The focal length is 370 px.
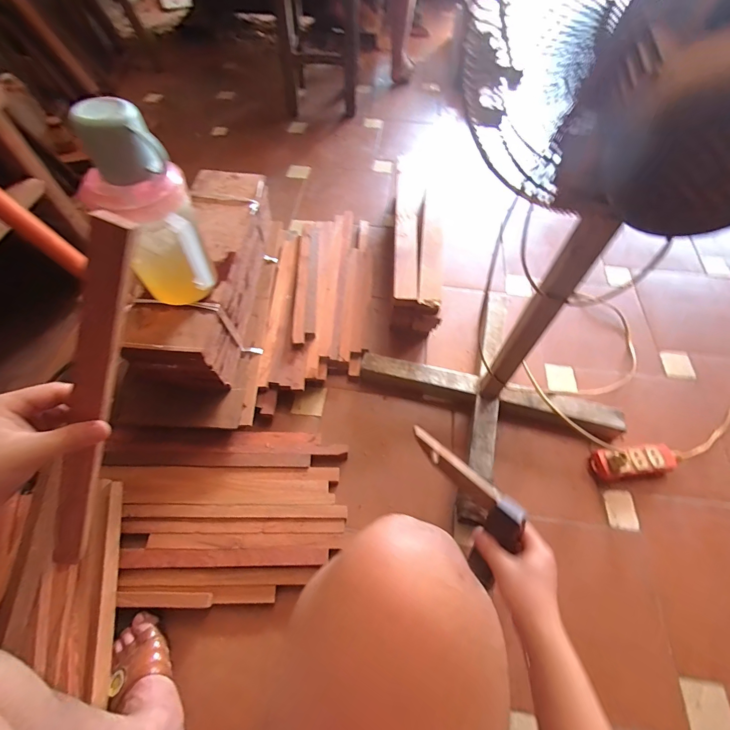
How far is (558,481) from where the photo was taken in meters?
0.78

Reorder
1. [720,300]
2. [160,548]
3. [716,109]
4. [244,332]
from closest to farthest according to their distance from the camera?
[716,109]
[160,548]
[244,332]
[720,300]

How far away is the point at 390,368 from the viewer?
0.86 meters

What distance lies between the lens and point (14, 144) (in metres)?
0.65

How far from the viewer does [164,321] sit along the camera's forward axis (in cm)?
66.4

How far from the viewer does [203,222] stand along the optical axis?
82.8 centimetres

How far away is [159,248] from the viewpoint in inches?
23.20

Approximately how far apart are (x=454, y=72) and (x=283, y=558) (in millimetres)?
2107

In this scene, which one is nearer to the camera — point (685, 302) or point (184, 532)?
point (184, 532)

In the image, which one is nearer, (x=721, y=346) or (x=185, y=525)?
(x=185, y=525)

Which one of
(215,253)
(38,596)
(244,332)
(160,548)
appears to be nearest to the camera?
(38,596)

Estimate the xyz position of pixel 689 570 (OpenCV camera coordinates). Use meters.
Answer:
(0.630, 0.399, 0.712)

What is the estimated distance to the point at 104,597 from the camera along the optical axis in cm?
59.6

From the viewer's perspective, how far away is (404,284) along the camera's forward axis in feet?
2.80

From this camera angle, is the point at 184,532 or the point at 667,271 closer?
the point at 184,532

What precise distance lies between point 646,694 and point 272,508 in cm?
69.9

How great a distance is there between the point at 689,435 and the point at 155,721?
1.12 meters

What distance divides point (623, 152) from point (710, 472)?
2.748ft

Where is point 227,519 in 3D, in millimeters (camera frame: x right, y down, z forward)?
(-266, 300, 711)

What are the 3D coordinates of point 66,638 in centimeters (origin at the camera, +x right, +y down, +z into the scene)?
(-45.2, 41.3, 55.5)

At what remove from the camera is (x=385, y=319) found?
100.1 centimetres

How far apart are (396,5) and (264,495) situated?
2.00 meters

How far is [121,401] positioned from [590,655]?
40.14 inches
